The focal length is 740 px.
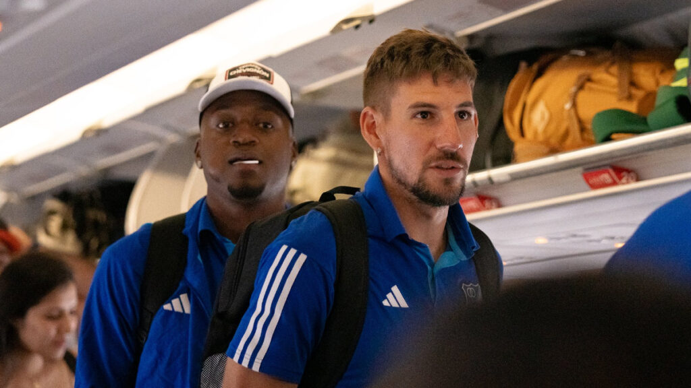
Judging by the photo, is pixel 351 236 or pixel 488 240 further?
pixel 488 240

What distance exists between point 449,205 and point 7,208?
5576 millimetres

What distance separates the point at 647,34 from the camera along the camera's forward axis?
2660mm

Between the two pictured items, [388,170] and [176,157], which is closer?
[388,170]

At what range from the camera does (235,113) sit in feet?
7.04

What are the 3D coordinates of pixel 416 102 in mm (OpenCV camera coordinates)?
(140, -183, 1477)

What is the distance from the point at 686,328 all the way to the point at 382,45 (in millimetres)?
1254

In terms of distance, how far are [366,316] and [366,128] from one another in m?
0.45

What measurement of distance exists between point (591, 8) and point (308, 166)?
1.79 metres

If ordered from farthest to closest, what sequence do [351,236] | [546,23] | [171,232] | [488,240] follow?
[546,23] → [171,232] → [488,240] → [351,236]

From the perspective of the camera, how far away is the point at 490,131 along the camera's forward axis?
2.85 meters

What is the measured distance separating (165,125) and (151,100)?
40 cm

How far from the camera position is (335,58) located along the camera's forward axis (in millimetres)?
3273

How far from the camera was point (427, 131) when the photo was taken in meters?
1.48

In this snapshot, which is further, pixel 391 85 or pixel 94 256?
pixel 94 256

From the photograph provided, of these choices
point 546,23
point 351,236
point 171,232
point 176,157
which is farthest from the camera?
point 176,157

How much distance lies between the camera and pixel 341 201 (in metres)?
1.49

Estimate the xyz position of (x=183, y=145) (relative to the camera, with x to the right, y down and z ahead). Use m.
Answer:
(-1.02, -0.31, 4.68)

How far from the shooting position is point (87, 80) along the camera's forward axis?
4.15 m

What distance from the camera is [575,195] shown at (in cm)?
277

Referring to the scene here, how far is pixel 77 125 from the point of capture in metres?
4.66

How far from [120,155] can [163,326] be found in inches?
133

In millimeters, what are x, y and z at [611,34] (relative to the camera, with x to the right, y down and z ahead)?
(991, -598, 2768)
